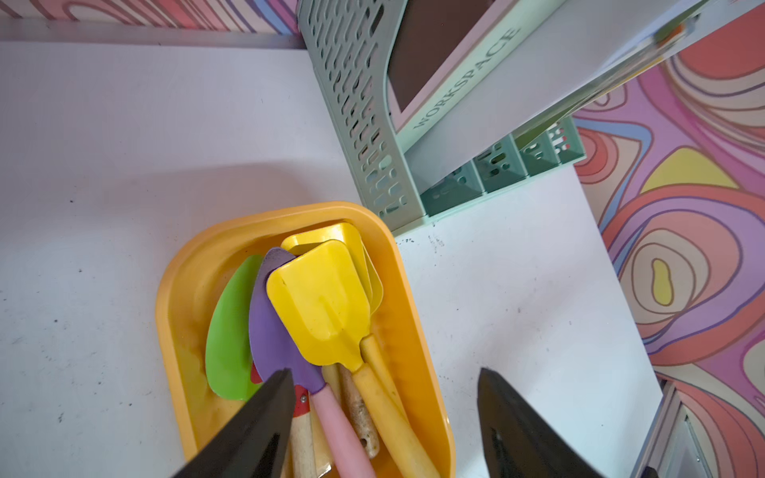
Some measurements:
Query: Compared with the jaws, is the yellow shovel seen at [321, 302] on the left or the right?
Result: Left.
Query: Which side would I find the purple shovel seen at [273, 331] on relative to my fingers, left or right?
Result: Left.
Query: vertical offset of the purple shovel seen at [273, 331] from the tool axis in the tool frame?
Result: 0.058 meters down.
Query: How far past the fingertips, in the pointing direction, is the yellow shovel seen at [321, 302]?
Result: 0.112 meters.
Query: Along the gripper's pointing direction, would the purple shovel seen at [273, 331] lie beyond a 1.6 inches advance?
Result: Yes.
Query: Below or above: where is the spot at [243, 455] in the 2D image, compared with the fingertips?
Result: Below.
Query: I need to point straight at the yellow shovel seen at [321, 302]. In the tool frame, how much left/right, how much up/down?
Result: 0.052 meters left, 0.060 meters down.
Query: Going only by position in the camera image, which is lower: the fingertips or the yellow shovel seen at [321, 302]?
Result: The fingertips.
